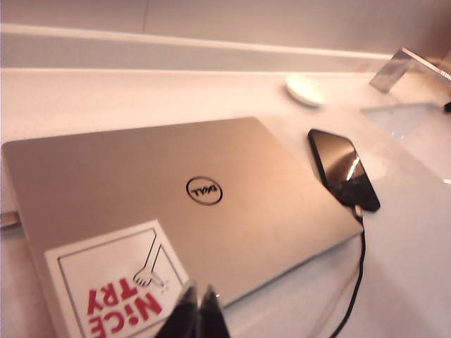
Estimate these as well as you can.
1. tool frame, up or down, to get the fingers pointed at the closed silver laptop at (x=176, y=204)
Down
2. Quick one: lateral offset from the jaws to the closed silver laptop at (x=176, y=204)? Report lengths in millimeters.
47 mm left
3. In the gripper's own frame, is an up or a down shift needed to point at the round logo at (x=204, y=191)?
Down
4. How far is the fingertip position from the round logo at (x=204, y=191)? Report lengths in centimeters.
Around 24.7 cm
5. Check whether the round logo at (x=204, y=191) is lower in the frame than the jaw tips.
No
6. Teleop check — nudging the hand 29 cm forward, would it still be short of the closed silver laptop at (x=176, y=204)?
No
